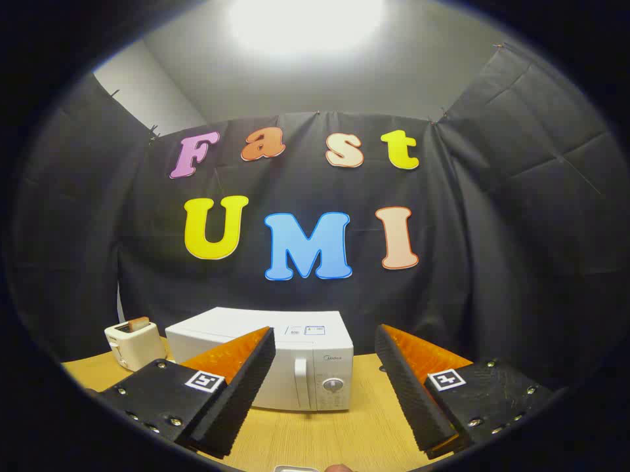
Tell me how much more distant the spot at pixel (329, 112) is than the spot at pixel (170, 252).
Answer: about 21.5 cm
Tell me how much more distant the spot at pixel (440, 150) is than the spot at pixel (510, 276).
Answer: about 39.3 cm
Tell me how much more distant the spot at pixel (394, 166) is than the spot at pixel (496, 176).
Answer: about 35.9 cm
Could you check if the spot at pixel (312, 209) is closer to the camera than 40 cm? (Y/N)
Answer: N
Any idea how far the spot at pixel (329, 112) is from the spot at pixel (496, 176)?
Answer: about 93.9 cm
The spot at pixel (312, 209) is how far from the spot at pixel (440, 150)?
Answer: about 76.2 cm
